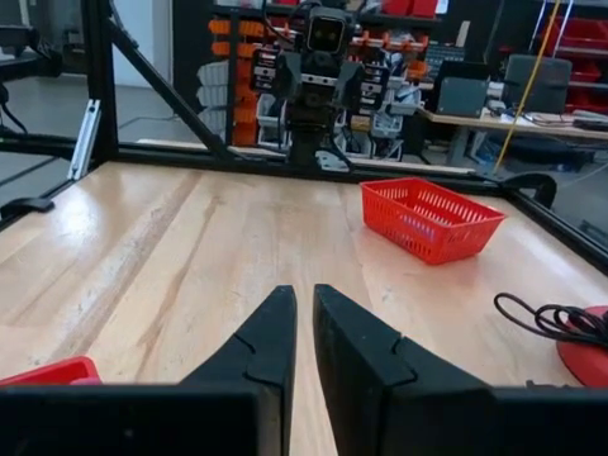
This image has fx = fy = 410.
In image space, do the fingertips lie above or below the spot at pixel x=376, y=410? above
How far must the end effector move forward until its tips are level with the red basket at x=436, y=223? around 33.3 centimeters
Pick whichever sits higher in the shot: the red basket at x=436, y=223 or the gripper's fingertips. the red basket at x=436, y=223
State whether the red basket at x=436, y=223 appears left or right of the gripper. right
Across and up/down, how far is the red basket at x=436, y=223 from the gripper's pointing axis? right 18.0 centimeters, down 9.5 centimeters
